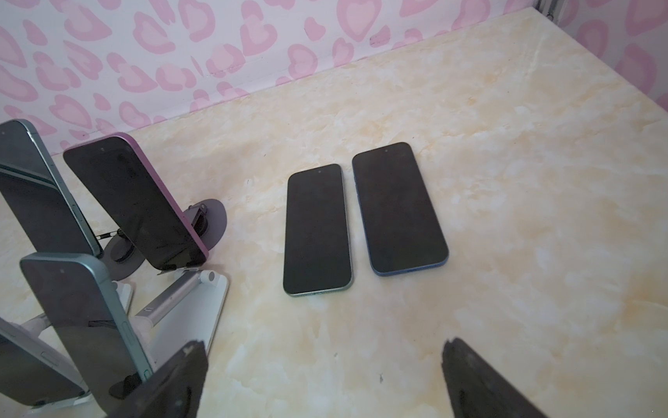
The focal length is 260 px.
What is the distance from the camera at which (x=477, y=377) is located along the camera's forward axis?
0.076 meters

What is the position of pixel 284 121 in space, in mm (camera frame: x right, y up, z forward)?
(-80, 130, 414)

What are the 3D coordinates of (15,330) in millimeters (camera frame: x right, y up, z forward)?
(-250, -88, 194)

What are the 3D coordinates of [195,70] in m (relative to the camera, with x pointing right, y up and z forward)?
(-0.264, 0.246, 0.481)

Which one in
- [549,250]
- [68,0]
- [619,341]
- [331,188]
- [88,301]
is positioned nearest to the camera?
[88,301]

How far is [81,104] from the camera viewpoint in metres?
0.511

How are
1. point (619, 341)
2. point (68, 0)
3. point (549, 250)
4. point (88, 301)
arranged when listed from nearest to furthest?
point (88, 301) < point (619, 341) < point (549, 250) < point (68, 0)

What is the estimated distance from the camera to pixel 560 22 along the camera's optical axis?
439 millimetres

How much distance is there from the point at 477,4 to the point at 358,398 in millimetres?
555

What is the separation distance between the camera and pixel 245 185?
0.358m

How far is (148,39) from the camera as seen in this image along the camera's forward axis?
1.430 feet

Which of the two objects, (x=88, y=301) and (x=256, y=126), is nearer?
(x=88, y=301)

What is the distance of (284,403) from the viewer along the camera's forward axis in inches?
8.33

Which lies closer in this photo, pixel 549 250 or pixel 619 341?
pixel 619 341

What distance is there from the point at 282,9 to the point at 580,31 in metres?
0.460

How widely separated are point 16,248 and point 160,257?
34.8cm

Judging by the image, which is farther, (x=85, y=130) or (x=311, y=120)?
(x=85, y=130)

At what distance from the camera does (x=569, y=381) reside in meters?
0.184

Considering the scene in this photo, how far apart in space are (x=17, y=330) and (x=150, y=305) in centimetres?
9.1

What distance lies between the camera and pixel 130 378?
18.4 centimetres

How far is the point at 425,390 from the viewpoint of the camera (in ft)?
0.648

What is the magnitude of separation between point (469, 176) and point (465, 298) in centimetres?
12.4

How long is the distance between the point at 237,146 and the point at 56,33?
0.366 meters
